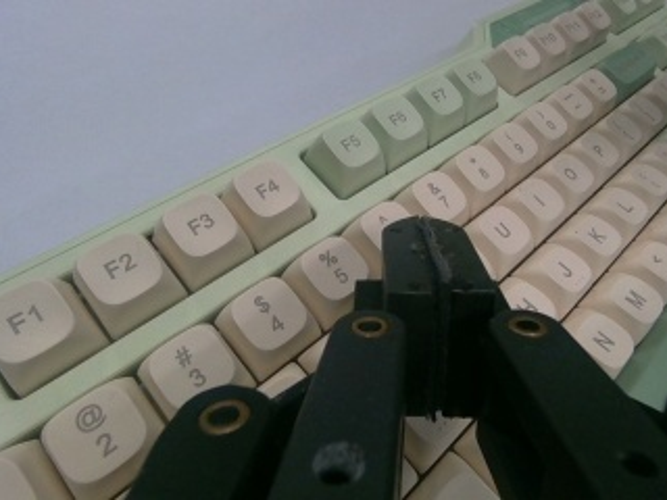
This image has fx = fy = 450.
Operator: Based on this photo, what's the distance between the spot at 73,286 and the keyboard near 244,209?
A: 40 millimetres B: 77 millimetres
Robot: A
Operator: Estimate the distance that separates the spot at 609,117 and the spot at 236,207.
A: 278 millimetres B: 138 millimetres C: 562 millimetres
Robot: B
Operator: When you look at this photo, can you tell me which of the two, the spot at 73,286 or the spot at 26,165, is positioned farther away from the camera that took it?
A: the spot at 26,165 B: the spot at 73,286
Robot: A
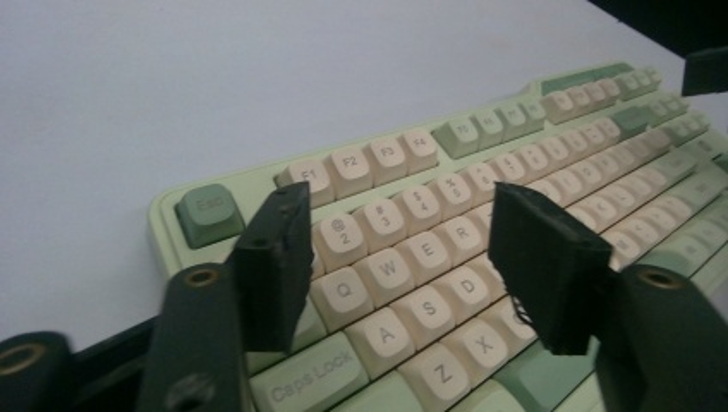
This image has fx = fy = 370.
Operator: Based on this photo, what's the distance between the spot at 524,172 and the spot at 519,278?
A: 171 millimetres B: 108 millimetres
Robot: B
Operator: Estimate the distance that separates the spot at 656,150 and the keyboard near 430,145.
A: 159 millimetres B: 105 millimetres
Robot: A
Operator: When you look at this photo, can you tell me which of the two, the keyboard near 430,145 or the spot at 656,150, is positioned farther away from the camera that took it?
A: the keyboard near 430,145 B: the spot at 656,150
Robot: B
